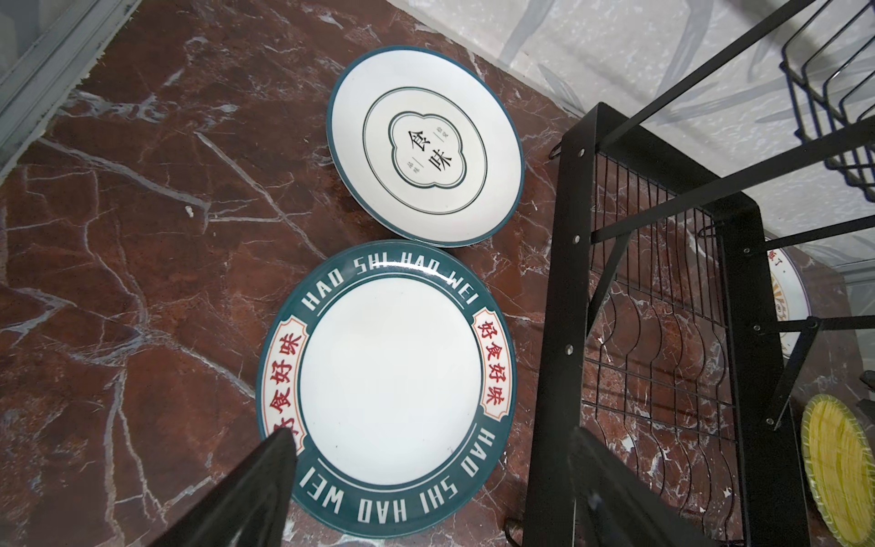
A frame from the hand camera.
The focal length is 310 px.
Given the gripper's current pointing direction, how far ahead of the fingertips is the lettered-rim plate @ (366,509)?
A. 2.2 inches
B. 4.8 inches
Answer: A
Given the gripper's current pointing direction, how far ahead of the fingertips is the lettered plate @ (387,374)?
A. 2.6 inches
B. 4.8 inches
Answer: B
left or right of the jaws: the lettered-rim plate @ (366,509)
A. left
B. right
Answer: A
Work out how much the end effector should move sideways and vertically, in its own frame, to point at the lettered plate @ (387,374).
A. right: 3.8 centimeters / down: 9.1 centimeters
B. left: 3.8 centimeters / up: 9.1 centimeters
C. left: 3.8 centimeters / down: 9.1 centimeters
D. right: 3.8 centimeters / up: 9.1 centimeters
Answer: C
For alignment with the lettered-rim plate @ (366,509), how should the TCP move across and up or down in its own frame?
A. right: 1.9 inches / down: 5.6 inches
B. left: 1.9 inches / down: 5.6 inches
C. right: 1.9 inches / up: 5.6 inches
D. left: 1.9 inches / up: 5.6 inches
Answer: B
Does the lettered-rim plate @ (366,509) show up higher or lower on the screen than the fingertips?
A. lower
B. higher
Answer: A
